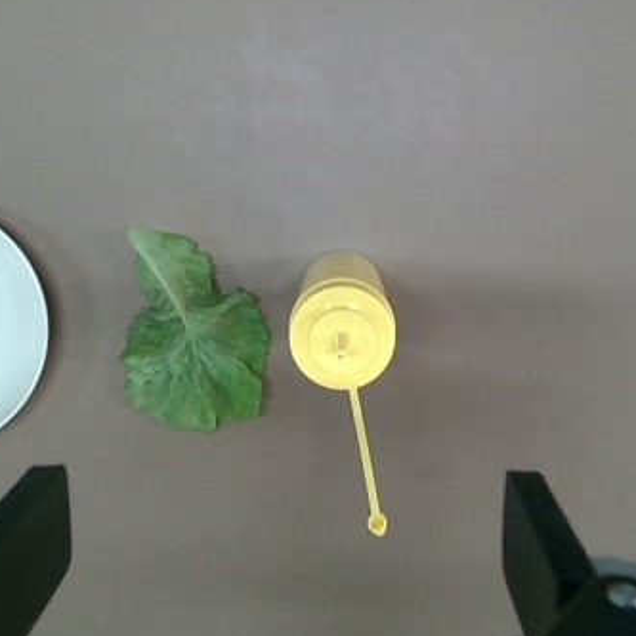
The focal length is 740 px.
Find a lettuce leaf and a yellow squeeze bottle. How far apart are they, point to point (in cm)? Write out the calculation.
Lettuce leaf: at (195, 342), depth ≈ 57.1 cm
Yellow squeeze bottle: at (342, 331), depth ≈ 41.1 cm
Offset in the image plane ≈ 11.8 cm
Depth offset = 57.1 − 41.1 = 16.0 cm
Straight-line distance = √(offset in the image plane² + depth offset²) = √(11.8² + 16.0²) = 19.9 cm
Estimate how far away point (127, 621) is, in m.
0.604
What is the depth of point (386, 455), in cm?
59.4
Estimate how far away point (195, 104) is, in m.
0.578
